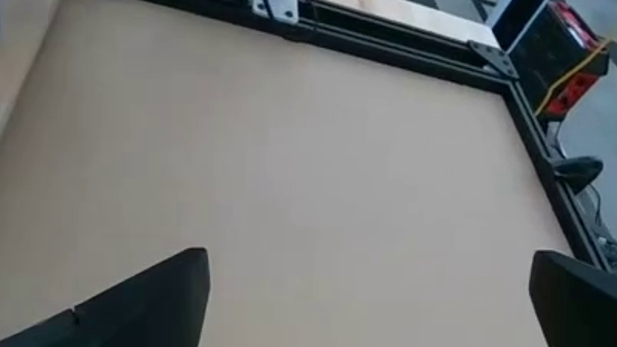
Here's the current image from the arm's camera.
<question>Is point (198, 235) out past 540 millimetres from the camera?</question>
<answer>No.</answer>
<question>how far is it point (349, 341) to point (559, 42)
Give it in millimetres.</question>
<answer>About 2195 millimetres.</answer>
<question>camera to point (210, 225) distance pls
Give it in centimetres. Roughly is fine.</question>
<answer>About 36 centimetres.</answer>
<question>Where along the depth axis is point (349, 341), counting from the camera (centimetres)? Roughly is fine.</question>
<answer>About 34 centimetres.</answer>
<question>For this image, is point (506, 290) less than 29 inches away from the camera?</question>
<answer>Yes.</answer>
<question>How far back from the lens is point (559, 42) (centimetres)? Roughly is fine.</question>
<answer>About 213 centimetres.</answer>
